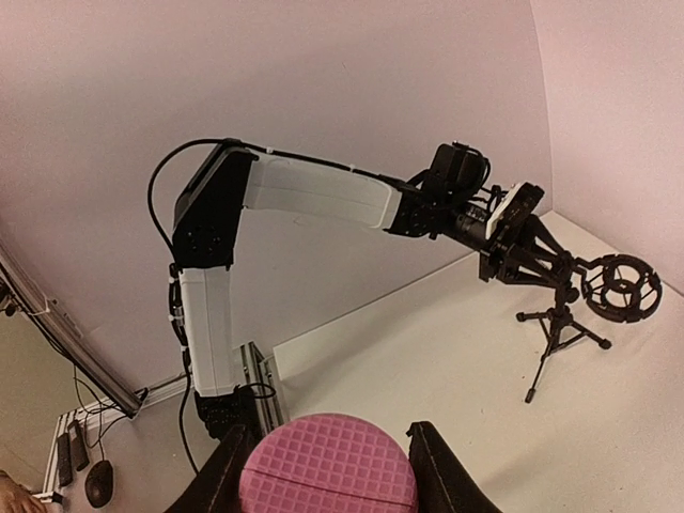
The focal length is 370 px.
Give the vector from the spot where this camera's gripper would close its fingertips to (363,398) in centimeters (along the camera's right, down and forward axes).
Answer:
(4.8, 17.5, 47.0)

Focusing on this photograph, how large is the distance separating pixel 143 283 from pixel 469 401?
565mm

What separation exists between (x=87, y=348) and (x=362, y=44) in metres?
0.73

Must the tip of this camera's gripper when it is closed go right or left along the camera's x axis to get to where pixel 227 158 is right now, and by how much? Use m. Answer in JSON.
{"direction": "left", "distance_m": 0.098}

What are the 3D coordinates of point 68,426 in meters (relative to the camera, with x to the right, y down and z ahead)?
(-0.628, 0.401, 0.648)

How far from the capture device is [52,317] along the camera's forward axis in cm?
52.7

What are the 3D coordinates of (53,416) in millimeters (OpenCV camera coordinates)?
(-719, 408, 690)

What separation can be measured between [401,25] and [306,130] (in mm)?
232

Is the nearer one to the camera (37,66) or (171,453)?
(37,66)

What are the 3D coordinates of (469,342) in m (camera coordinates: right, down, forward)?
(0.227, 0.143, 0.578)

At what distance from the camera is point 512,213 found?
0.37 m

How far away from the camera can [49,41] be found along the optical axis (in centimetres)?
35.3

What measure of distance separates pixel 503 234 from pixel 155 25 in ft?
1.76

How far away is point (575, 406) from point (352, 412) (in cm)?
34.3

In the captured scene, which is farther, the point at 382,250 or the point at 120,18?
the point at 382,250

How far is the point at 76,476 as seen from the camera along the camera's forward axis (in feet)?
1.77

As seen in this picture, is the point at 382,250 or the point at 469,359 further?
the point at 382,250

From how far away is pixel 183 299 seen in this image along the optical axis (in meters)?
0.39

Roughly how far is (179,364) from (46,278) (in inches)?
12.41

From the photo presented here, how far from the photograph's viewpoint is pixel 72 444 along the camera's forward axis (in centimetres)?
60.5

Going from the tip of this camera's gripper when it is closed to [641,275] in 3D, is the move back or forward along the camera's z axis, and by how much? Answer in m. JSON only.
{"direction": "forward", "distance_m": 0.213}

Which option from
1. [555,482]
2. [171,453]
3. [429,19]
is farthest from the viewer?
[171,453]

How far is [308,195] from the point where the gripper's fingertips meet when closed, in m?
0.31

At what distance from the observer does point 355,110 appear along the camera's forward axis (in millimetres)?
547

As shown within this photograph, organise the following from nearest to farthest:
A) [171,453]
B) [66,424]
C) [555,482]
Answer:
1. [555,482]
2. [171,453]
3. [66,424]

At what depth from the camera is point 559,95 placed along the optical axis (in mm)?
588

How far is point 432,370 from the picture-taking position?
562mm
